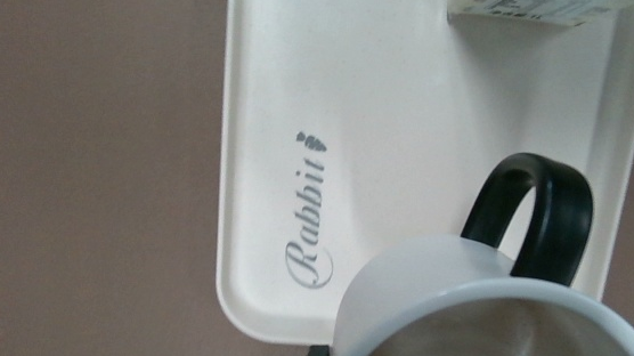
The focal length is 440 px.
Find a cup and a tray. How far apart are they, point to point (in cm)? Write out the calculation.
Cup: pixel (465, 329), depth ≈ 18.7 cm
Tray: pixel (374, 111), depth ≈ 23.6 cm
Gap across the image ≈ 11.1 cm
Depth gap = 23.6 − 18.7 = 4.9 cm
Straight-line distance = √(gap across the image² + depth gap²) = √(11.1² + 4.9²) = 12.1 cm
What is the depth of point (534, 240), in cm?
11.1
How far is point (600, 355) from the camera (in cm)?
12.9
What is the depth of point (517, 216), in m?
0.252
